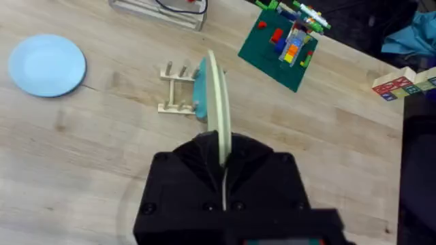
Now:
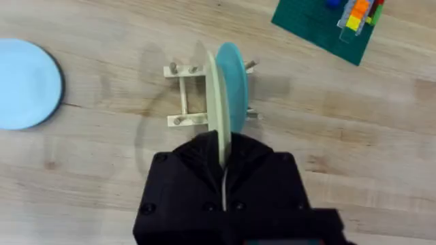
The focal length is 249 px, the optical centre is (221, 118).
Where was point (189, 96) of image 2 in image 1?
[175, 94]
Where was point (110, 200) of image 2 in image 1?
[101, 163]
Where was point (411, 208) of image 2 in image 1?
[337, 204]
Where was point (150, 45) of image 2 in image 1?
[152, 56]
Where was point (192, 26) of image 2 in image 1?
[183, 49]
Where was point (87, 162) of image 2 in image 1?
[90, 131]
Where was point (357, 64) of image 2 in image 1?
[295, 91]
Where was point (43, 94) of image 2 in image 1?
[69, 75]
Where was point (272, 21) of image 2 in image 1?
[238, 55]
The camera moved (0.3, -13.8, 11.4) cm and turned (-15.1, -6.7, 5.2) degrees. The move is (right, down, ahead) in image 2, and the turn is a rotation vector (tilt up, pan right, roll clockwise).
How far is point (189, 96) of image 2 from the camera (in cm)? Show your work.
Same point in image 1: (175, 94)
Lens distortion: small
With the camera's turn undone = (175, 94) rotated by (15.1, 6.7, -5.2) degrees = (198, 29)
Shift in y = 29 - 96 = -67 px
Pixels from centre = 29 - 118 = -89 px
Depth = (focal length * move down - pixels from centre * move ahead) / shift = (249 * (-13.8) - (-89) * 11.4) / (-67) = (-3436.2 - (-1014.6)) / (-67) = -2421.6 / (-67) = 36.1 cm
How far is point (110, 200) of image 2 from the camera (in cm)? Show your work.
Same point in image 1: (101, 163)
Lens distortion: small
With the camera's turn undone = (101, 163) rotated by (15.1, 6.7, -5.2) degrees = (138, 105)
Shift in y = 105 - 200 = -95 px
Pixels from centre = 105 - 118 = -13 px
Depth = (focal length * move down - pixels from centre * move ahead) / shift = (249 * (-13.8) - (-13) * 11.4) / (-95) = (-3436.2 - (-148.2)) / (-95) = -3288 / (-95) = 34.6 cm
